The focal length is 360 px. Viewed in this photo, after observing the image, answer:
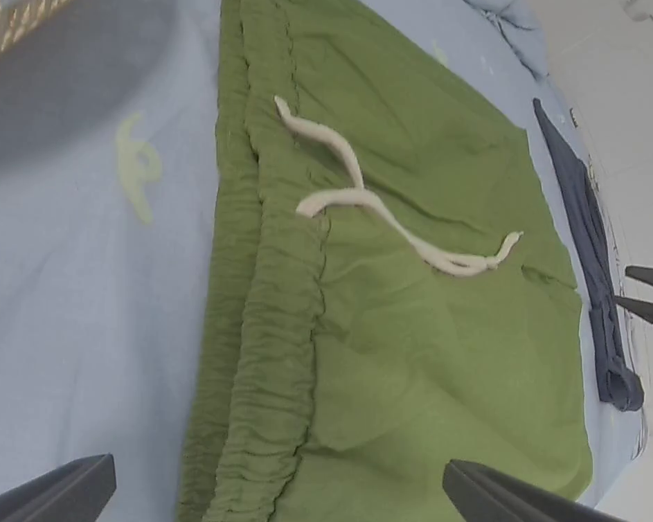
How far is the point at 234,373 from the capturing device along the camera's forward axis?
0.130 meters

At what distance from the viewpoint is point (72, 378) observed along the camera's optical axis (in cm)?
10.4

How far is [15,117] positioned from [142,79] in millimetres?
66

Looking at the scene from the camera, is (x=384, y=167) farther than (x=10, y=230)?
Yes

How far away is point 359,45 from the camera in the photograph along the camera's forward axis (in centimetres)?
21.2

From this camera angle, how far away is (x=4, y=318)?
0.309 ft

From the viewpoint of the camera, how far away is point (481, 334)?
0.798 ft

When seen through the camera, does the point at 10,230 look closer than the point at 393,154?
Yes

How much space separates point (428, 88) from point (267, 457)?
10.41 inches

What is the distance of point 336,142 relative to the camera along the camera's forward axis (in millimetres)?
182

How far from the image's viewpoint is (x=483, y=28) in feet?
2.236

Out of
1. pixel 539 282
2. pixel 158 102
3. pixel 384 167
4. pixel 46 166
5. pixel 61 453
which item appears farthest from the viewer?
pixel 539 282

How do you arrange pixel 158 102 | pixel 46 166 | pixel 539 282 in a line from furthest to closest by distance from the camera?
pixel 539 282
pixel 158 102
pixel 46 166

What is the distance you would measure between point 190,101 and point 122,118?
3.9 cm

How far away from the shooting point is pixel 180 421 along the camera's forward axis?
125 mm

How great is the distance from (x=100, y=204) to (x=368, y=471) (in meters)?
0.155

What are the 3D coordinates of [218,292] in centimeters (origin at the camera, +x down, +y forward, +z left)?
(1.2, 14.0, 4.3)

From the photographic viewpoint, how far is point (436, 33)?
1.477ft

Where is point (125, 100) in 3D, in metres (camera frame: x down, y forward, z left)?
(-0.079, 0.147, 0.093)

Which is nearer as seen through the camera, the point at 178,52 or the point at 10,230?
the point at 10,230

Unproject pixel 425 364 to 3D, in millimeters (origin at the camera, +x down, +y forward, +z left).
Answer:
(50, 172, -50)

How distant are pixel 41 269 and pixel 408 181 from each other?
21.7 cm

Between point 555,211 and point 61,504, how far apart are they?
0.680 m
